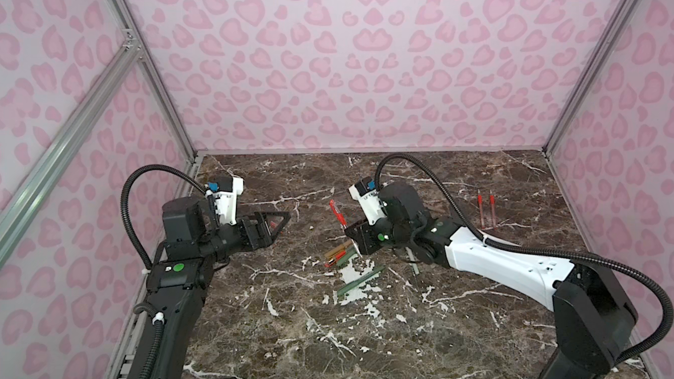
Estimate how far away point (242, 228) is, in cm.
67.8
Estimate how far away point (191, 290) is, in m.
0.54
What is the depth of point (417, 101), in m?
1.13
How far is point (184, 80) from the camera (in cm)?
106.6
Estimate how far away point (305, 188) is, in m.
1.14
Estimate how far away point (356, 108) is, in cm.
115.1
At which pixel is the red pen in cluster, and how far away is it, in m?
(330, 262), 0.972 m
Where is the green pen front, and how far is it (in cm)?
(379, 269), 96.0 cm
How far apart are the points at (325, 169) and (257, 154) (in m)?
0.25
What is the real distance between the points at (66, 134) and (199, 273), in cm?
41.7
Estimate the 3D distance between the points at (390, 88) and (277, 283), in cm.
62.6
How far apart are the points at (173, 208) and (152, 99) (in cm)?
60.6
